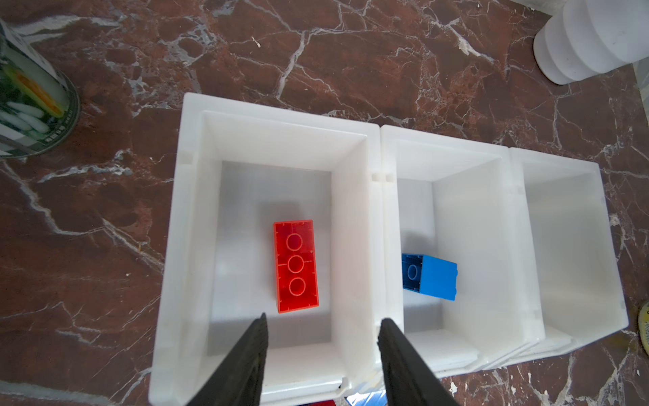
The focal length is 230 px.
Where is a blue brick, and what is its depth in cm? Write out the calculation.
Location: (430, 276)
Endpoints: (424, 294), (433, 257)
Size in the image = sqrt((433 - 424)^2 + (294 - 257)^2) = 38 px
True size ≈ 3.2 cm
Distance = focal length * true size / size in the image = 230 * 3.2 / 38 = 19.4 cm
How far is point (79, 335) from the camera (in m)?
0.16
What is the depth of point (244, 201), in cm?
19.7
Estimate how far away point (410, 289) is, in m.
0.21
